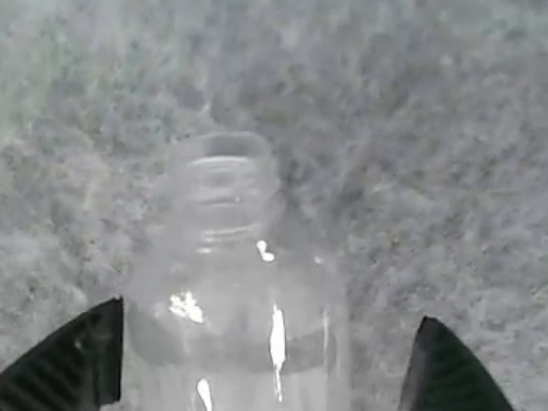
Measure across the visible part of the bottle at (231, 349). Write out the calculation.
Real span ≈ 4.8 cm
Edges: (132, 355), (347, 344)
Span in the image = √((347 − 132)² + (355 − 344)²) = 215 px
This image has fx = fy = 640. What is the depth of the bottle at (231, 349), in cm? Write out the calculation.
Distance = focal length × real span / span in the image = 640 × 4.8 / 215 = 14.3 cm
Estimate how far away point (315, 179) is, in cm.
13.1
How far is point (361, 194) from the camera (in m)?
0.132
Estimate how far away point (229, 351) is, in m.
0.139
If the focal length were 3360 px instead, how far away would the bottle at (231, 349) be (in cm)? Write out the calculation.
Distance = focal length × real span / span in the image = 3360 × 4.8 / 215 = 75.0 cm
